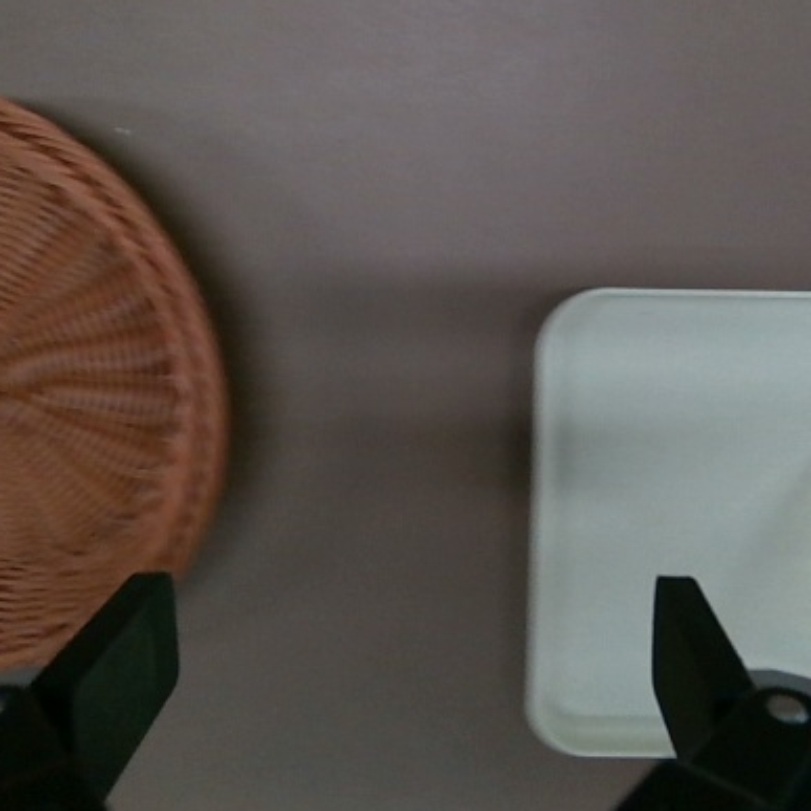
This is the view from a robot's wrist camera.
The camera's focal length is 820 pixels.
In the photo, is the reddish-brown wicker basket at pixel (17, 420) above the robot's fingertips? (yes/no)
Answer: Yes.
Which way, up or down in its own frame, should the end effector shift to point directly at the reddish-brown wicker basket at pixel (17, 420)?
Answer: Down.
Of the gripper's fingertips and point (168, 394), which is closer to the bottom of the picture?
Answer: The gripper's fingertips.
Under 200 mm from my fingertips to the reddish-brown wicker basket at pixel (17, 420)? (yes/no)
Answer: No.
